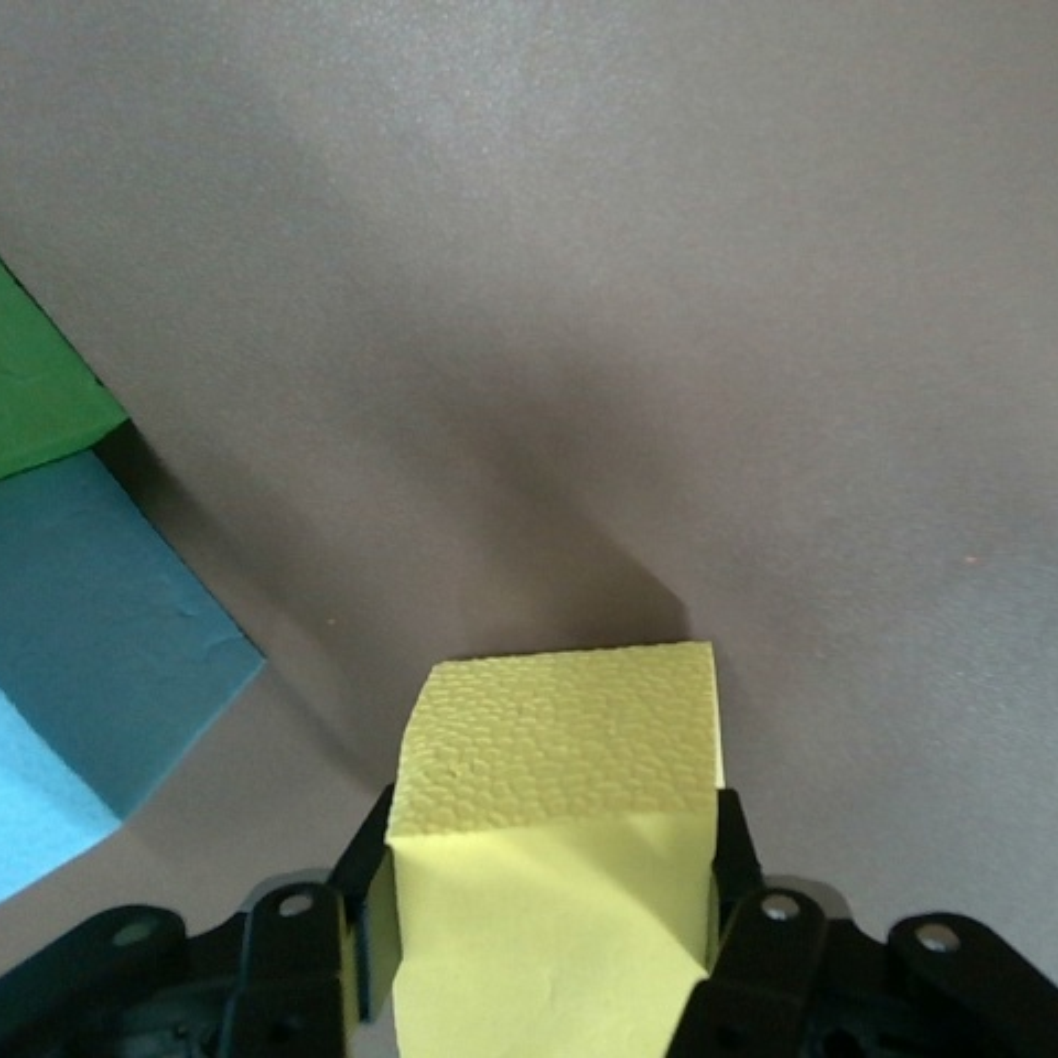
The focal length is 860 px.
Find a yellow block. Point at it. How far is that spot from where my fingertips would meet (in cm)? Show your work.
Where the fingertips would meet: at (559, 861), depth: about 16.4 cm
Yellow block: at (554, 810), depth: about 13.2 cm
Forward = object depth - fingertip depth = 13.2 - 16.4 = -3.2 cm
Right of the fingertips: about 0.1 cm
Down from the fingertips: about -2.0 cm
Total distance = sqrt(forward^2 + right^2 + down^2) = sqrt((-3.2)^2 + 0.1^2 + (-2.0)^2) = 3.8 cm
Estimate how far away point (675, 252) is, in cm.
16.6
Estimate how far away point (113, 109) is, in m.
0.159
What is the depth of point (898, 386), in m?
0.173
